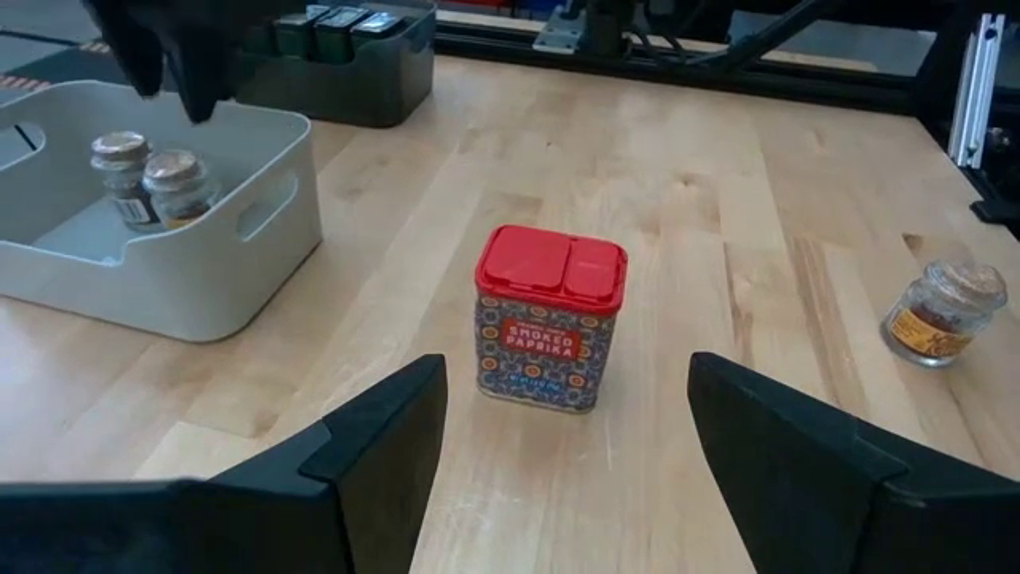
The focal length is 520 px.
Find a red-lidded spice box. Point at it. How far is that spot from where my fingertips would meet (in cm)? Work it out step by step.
Where the fingertips would meet: pixel (562, 382), depth ≈ 11.0 cm
Red-lidded spice box: pixel (550, 321), depth ≈ 22.9 cm
Forward = object depth - fingertip depth = 22.9 - 11.0 = 11.9 cm
Right of the fingertips ≈ 0.6 cm
Down from the fingertips ≈ -0.6 cm
Straight-line distance = √(forward² + right² + down²) = √(11.9² + 0.6² + (-0.6)²) = 11.9 cm
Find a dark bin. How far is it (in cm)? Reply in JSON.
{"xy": [360, 93], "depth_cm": 46.8}
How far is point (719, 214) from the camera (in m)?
0.411
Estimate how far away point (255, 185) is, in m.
0.272
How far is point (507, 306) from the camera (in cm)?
22.8
